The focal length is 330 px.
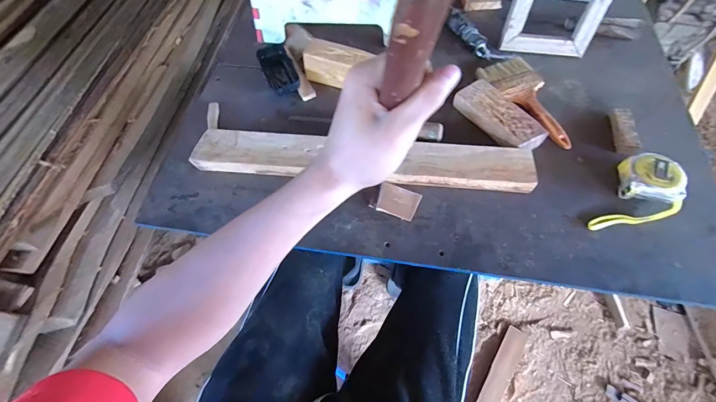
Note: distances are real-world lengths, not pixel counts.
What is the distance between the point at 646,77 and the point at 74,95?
5.071ft

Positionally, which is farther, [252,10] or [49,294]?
[49,294]

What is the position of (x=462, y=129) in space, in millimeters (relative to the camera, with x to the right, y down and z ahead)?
(159, -108, 497)

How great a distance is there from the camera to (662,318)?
3.553 feet

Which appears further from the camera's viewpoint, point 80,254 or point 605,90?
point 80,254

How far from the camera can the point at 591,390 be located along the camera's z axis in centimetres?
97.6

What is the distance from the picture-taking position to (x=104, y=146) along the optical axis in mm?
1112

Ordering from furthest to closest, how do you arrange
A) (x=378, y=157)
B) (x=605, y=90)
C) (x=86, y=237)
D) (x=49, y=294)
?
(x=86, y=237) > (x=49, y=294) > (x=605, y=90) > (x=378, y=157)

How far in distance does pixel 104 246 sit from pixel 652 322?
1.826 meters

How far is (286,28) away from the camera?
1.989 feet

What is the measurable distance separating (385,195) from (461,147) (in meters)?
0.129

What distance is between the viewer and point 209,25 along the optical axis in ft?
4.577

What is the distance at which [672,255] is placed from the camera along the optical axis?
41.3 cm

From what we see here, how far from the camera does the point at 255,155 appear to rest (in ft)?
1.557

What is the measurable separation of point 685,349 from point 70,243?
1.989 metres

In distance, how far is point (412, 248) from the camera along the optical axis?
0.425m

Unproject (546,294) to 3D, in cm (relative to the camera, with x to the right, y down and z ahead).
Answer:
(64.0, 31.8, 111.6)

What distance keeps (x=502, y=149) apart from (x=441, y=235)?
0.505 feet

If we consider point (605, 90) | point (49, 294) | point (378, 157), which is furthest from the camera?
point (49, 294)

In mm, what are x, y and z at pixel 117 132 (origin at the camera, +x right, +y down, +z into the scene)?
(-840, -239, 1149)

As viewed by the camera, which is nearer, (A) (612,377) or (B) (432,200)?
(B) (432,200)

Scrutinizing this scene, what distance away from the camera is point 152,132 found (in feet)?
3.872

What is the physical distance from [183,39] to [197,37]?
86mm
